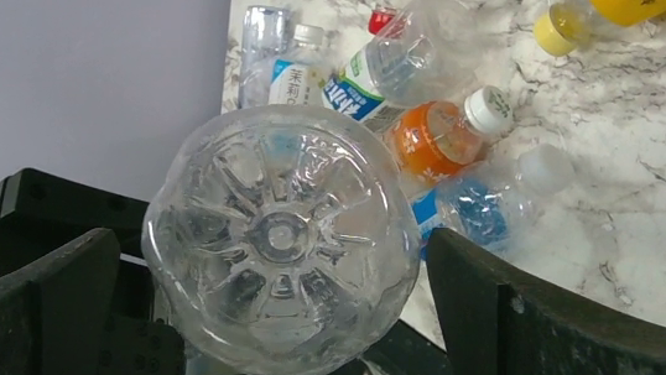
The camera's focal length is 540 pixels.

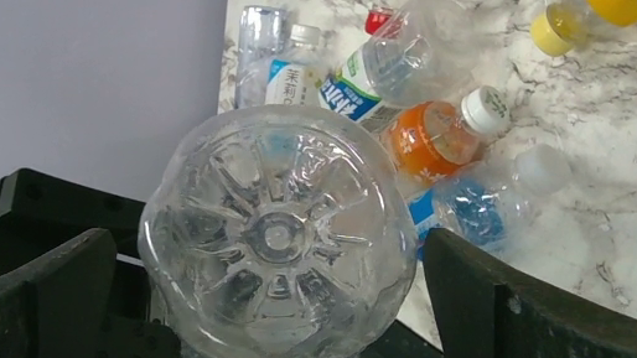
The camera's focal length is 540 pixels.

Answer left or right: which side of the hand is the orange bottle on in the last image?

right

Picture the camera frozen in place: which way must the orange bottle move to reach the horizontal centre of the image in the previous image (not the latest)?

left

